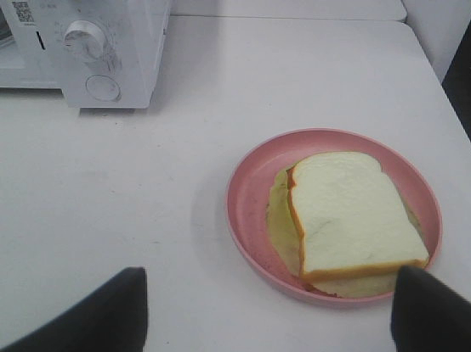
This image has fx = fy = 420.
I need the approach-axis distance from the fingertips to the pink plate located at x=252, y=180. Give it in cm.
Around 32.2 cm to go.
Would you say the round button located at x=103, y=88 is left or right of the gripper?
Left for the round button located at x=103, y=88.
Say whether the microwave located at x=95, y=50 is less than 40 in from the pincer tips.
Yes
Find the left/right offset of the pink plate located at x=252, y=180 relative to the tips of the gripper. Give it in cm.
1.5 cm to the left, approximately.
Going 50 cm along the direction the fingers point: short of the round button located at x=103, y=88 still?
No
